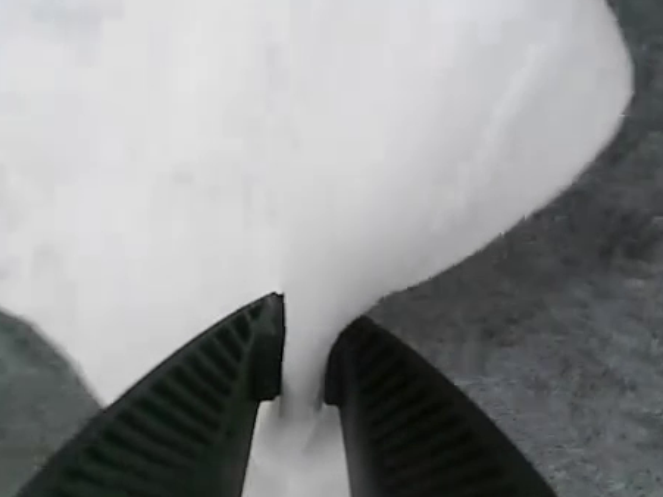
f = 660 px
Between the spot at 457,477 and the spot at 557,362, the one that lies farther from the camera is the spot at 557,362.
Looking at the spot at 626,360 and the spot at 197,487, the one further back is the spot at 626,360.
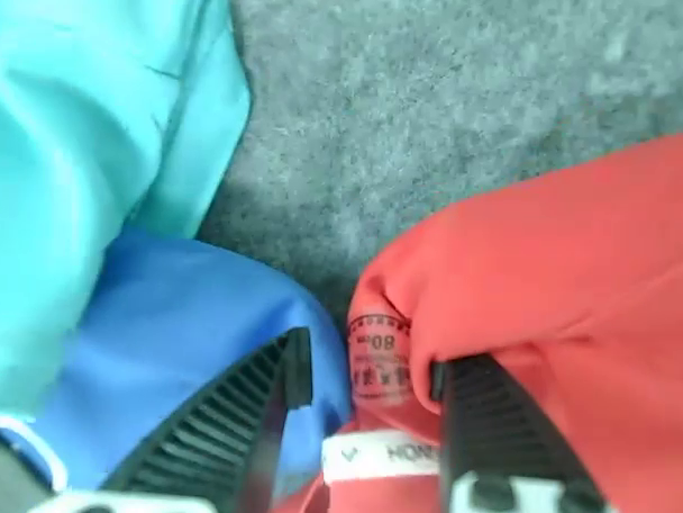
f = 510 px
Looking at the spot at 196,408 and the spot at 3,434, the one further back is the spot at 3,434.
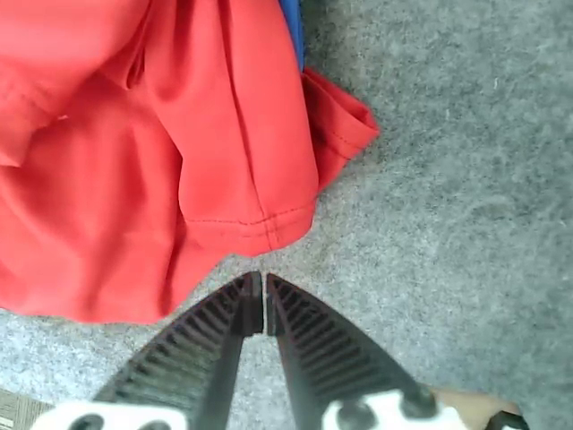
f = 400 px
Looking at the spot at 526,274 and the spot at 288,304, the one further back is the spot at 526,274.
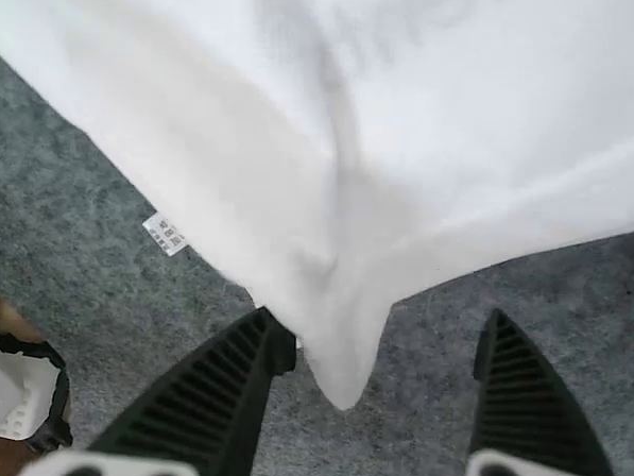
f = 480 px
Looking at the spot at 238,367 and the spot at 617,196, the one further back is the spot at 617,196.
